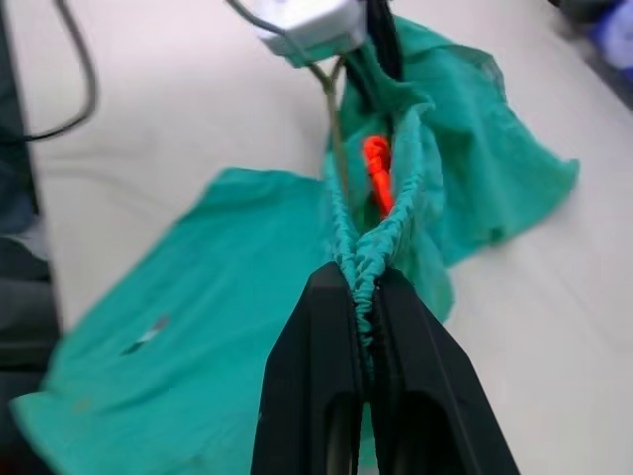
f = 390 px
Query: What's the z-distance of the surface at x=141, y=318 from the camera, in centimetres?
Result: 25.7
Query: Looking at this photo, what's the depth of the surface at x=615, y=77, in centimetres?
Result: 44.6
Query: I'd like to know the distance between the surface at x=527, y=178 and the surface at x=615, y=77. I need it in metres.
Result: 0.268
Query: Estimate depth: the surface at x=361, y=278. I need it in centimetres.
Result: 8.1
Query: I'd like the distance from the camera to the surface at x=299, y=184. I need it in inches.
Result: 12.4
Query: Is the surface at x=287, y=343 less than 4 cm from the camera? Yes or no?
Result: no
